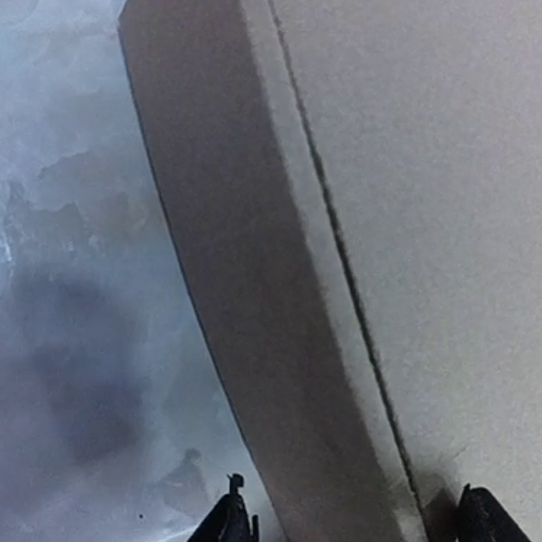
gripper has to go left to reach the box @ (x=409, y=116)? No
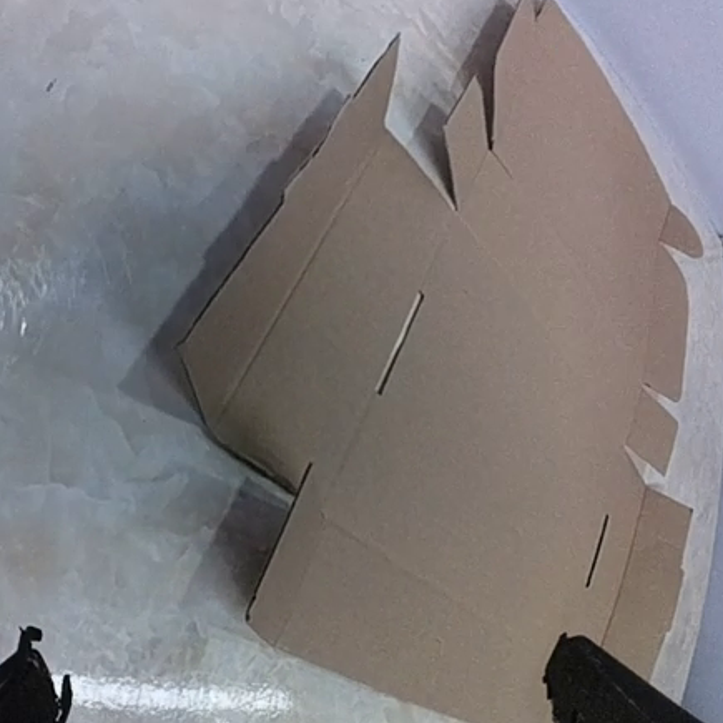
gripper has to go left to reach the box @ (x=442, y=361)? No
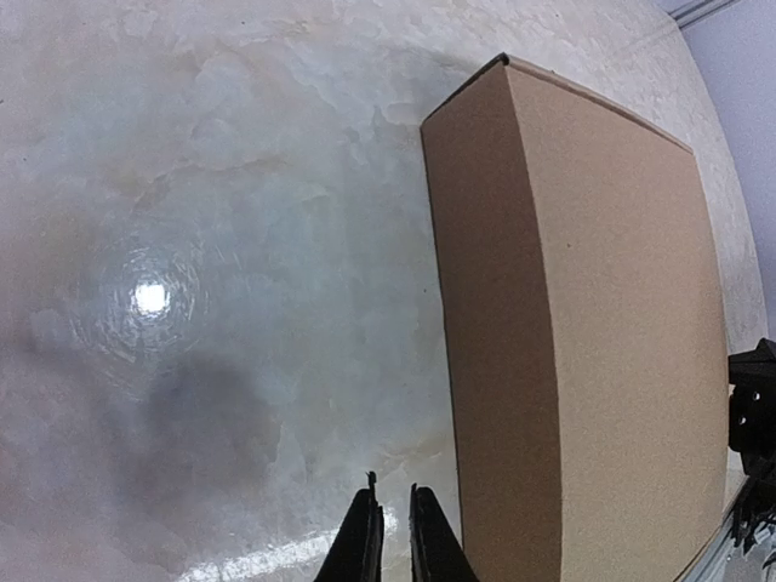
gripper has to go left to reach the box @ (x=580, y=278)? No
